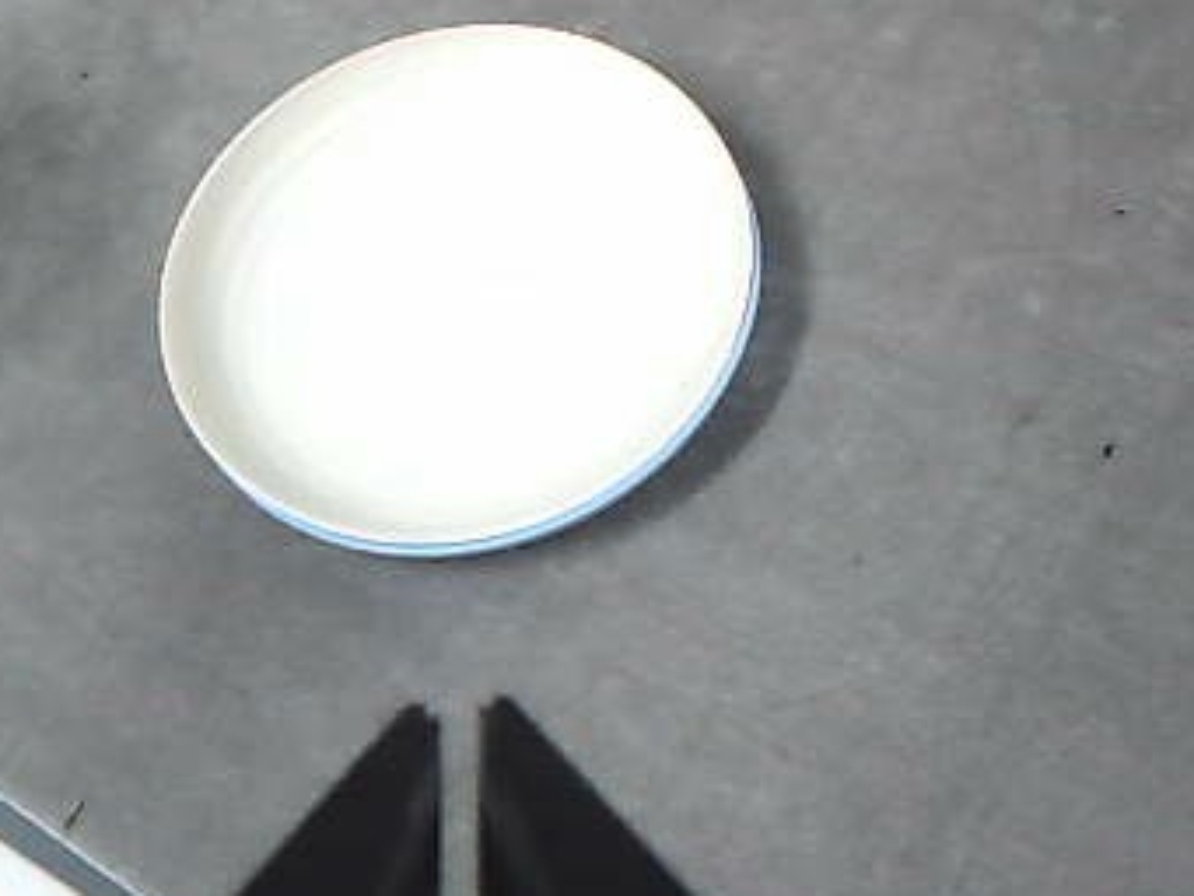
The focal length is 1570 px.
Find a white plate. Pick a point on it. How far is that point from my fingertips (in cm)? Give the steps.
Where the fingertips would meet: at (464, 755), depth ≈ 12.3 cm
White plate: at (460, 285), depth ≈ 54.3 cm
Forward = object depth - fingertip depth = 54.3 - 12.3 = 42.0 cm
Right of the fingertips ≈ 0.2 cm
Down from the fingertips ≈ -6.1 cm
Total distance = √(forward² + right² + down²) = √(42.0² + 0.2² + (-6.1)²) = 42.4 cm
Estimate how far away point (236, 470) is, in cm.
51.0
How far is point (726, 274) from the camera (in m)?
0.510
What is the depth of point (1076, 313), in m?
0.487
